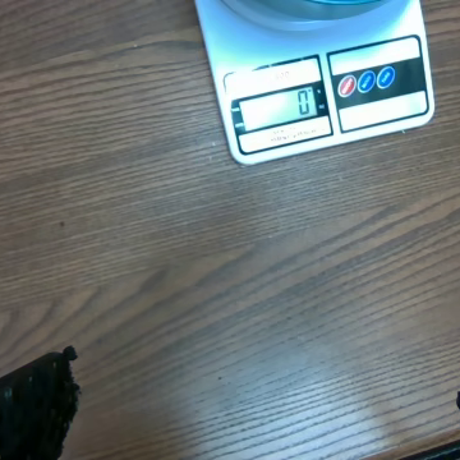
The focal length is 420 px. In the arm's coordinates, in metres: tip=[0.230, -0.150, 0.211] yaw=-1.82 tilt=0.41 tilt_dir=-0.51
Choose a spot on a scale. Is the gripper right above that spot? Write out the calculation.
Scale: at (323, 84)
Where the gripper would land: (245, 257)
Error right in the image ≈ 0.054 m
Error up in the image ≈ 0.124 m
Image right, in the arm's axes = (cos(yaw), sin(yaw)) = (cos(-1.82), sin(-1.82)) = (-0.247, -0.969)
Image up, in the arm's axes = (-sin(yaw), cos(yaw)) = (0.969, -0.247)
Move = error right × image right + error up × image up = 0.054 × (-0.247, -0.969) + 0.124 × (0.969, -0.247) = (0.107, -0.083) m
Target = tip + move = (0.230, -0.150) + (0.107, -0.083) = (0.337, -0.233) m
Length of the move = √(0.107² + (-0.083)²) = 0.135 m
Lined up (within 0.02 m)? 0.135 ≥ 0.02, so no
